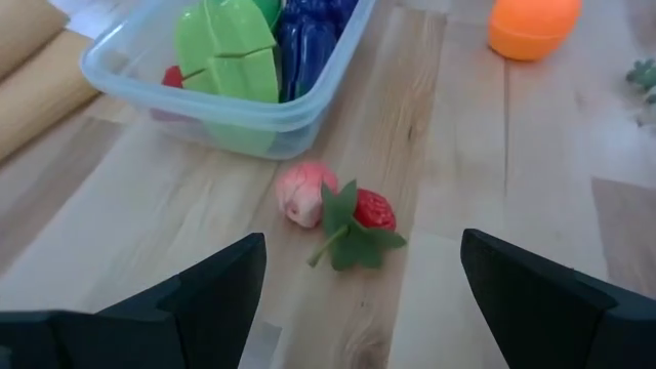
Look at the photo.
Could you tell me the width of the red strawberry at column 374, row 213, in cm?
1.5 cm
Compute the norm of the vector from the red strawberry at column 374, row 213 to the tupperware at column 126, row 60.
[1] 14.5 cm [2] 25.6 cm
[1] 14.5 cm
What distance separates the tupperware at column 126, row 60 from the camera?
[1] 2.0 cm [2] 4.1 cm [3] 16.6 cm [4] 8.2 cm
[3] 16.6 cm
